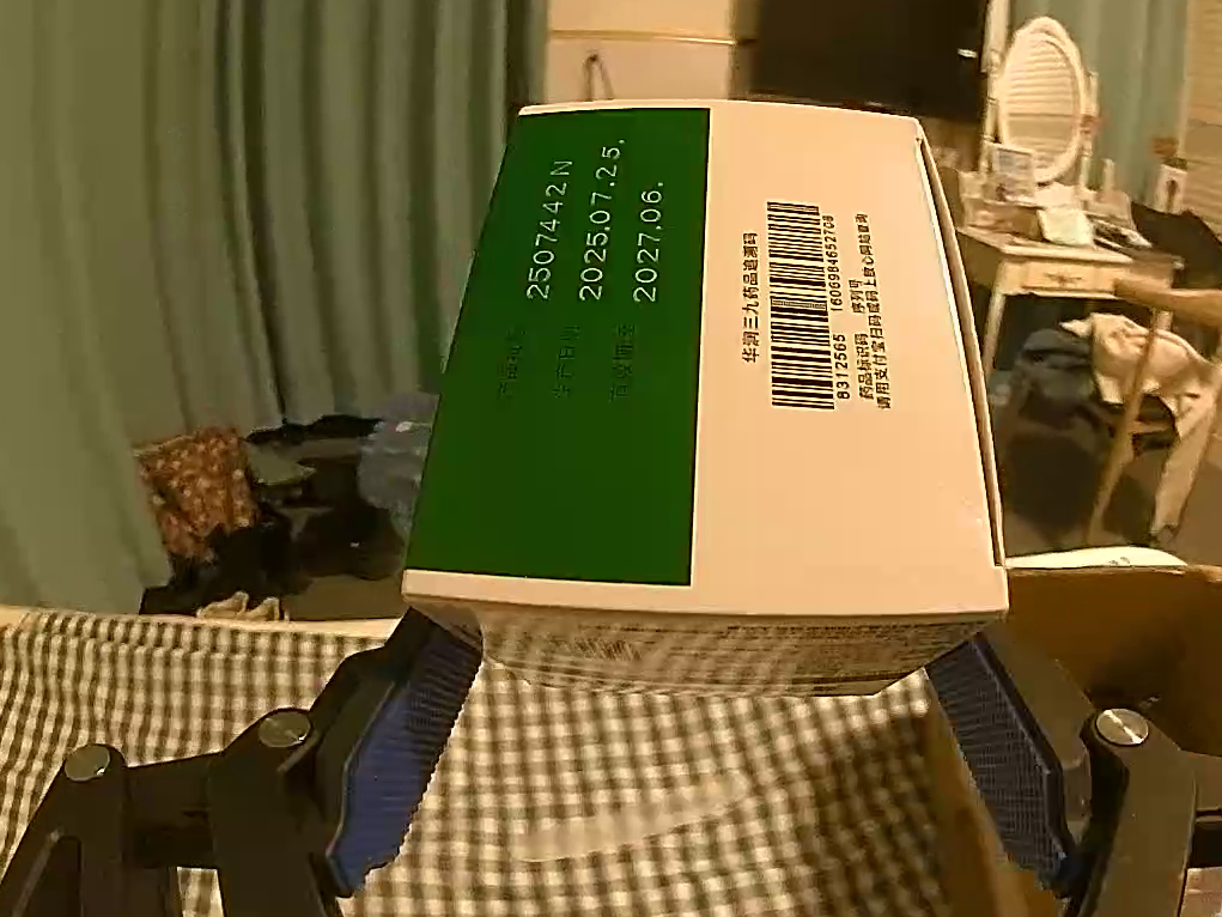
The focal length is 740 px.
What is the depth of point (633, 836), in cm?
40.4
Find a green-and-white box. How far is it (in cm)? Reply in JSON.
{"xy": [711, 457], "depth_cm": 9.6}
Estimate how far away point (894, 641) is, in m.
0.093
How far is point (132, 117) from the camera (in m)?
1.169
